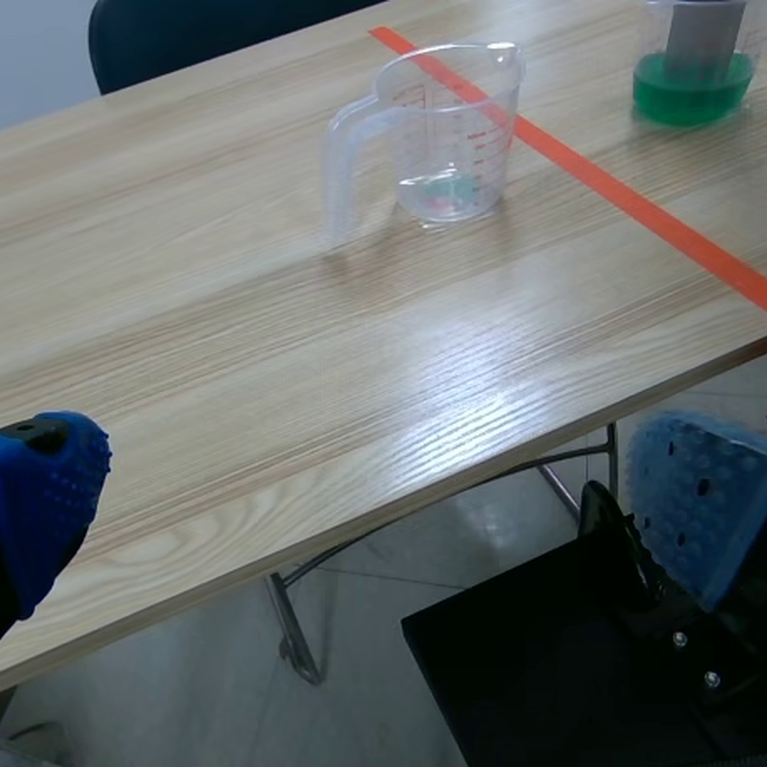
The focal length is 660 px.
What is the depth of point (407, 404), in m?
0.348
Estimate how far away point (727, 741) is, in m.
0.405
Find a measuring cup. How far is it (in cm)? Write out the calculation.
Location: (447, 133)
Endpoints: (407, 55), (438, 221)
Apparent size = √((438 - 407)² + (221 - 55)²) = 169 px
True size ≈ 10.9 cm
Distance = focal length · true size / apparent size = 660 · 10.9 / 169 = 42.6 cm
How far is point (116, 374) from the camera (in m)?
0.400
